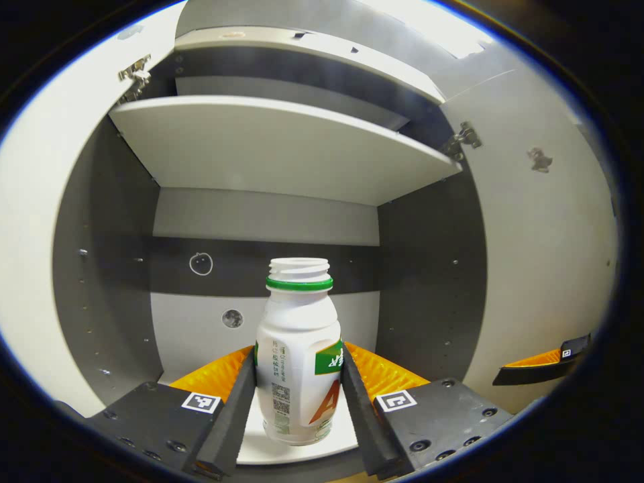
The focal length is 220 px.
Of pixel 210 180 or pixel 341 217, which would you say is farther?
pixel 341 217

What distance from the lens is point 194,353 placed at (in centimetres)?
31.7

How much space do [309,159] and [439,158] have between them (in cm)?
20.3

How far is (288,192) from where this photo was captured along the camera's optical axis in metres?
0.43

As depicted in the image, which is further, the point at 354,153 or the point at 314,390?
the point at 354,153

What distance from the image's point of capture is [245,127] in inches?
8.14

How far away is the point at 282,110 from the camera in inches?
7.28

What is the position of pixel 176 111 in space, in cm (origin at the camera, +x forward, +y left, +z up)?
(15.0, 14.9, 16.2)

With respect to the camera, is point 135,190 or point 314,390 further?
point 135,190

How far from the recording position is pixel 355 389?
0.252 ft

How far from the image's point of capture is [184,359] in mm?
305

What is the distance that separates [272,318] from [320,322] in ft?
0.08

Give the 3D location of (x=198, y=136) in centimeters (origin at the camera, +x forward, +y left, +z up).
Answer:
(20.6, 15.0, 15.2)

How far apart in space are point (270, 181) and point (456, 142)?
348mm

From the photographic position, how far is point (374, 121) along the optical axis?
40.3 cm

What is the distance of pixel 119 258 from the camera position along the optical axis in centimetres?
19.6

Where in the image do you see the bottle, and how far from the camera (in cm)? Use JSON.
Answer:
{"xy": [298, 356], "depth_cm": 9.2}
